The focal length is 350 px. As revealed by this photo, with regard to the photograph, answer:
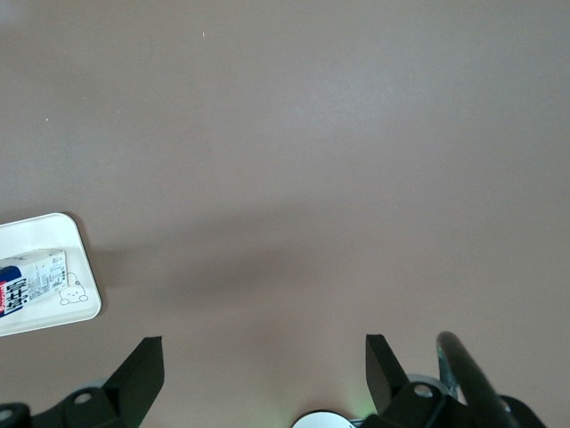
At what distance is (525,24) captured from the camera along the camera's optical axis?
0.558 metres

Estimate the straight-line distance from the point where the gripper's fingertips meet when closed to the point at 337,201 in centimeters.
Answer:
48.0

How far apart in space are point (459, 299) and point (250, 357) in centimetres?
42.0

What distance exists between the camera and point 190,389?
2.327 ft

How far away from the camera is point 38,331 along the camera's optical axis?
27.51 inches

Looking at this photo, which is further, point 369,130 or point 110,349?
point 110,349

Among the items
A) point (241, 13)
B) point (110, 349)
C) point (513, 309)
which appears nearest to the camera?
point (241, 13)

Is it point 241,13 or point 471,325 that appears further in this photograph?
point 471,325

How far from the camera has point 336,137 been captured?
0.604m

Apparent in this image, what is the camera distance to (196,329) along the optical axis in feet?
2.242

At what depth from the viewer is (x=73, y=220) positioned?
0.648 meters

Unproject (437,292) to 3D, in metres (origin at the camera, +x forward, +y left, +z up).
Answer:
(0.647, -0.284, -0.144)

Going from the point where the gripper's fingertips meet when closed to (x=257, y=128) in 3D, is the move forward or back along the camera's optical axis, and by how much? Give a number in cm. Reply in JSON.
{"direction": "forward", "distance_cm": 44.4}

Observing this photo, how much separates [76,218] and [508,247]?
0.809m

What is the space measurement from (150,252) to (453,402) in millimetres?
635

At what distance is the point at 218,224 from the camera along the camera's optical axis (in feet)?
2.105

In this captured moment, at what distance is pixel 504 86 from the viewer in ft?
1.891

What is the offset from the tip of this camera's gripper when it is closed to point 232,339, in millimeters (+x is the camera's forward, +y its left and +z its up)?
(520, 99, -186)

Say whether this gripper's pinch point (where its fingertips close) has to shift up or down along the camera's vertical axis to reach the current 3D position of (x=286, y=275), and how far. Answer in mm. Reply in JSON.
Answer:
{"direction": "down", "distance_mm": 53}

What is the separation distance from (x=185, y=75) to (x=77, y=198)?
30.8 centimetres

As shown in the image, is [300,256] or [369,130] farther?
[300,256]

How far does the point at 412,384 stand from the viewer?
0.359 feet

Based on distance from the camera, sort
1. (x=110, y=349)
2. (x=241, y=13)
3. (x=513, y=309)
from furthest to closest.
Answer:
(x=110, y=349)
(x=513, y=309)
(x=241, y=13)

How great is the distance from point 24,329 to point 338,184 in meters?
0.693

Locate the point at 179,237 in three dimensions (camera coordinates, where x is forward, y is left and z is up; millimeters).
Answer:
(650, 203, -42)

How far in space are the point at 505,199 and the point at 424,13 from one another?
1.141 feet

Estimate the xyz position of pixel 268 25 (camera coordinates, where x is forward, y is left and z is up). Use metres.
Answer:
(0.576, 0.031, 0.320)
